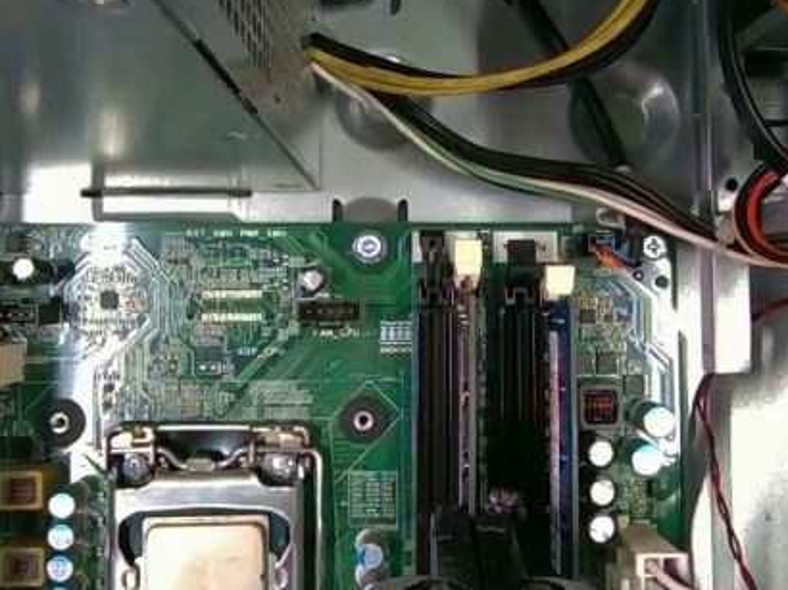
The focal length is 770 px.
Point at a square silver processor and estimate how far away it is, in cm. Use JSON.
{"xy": [202, 562], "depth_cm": 18.1}
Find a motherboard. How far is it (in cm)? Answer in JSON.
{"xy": [100, 439], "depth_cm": 18.8}
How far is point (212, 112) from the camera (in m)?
0.109
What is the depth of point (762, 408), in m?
0.211
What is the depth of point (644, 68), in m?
0.209
